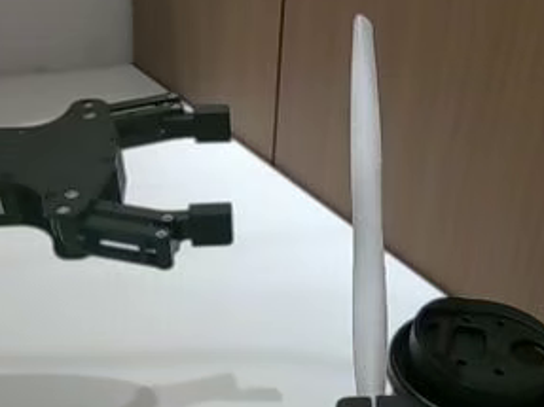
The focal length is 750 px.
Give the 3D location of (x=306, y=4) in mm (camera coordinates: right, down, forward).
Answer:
(31, -175, 666)

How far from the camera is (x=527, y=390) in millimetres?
318

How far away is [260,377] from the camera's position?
47.9cm

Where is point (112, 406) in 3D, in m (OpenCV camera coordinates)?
(-0.096, 0.124, 0.454)

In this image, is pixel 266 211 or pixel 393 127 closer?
pixel 393 127

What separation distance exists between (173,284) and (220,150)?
0.257 m

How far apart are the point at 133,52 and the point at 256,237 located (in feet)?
1.604

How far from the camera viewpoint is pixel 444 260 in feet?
1.882

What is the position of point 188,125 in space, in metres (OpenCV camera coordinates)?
(-0.041, -0.038, 0.379)

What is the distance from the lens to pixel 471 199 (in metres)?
0.535

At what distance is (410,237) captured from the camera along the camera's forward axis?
603 mm

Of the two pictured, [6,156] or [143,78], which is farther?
[143,78]

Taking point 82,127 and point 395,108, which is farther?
point 395,108

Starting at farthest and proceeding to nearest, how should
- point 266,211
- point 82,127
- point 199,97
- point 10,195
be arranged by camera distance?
point 199,97 > point 266,211 > point 82,127 > point 10,195

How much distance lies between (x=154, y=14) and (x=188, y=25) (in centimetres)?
9.7

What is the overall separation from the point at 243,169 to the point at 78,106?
0.393 metres

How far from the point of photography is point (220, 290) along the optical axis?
56.8 cm

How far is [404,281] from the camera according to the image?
58.9cm

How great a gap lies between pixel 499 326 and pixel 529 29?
204 millimetres

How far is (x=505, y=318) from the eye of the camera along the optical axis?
36.4 cm

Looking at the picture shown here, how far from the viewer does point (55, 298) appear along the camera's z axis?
552mm

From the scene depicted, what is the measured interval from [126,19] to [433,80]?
0.577m

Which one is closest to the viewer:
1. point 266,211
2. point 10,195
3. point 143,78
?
point 10,195
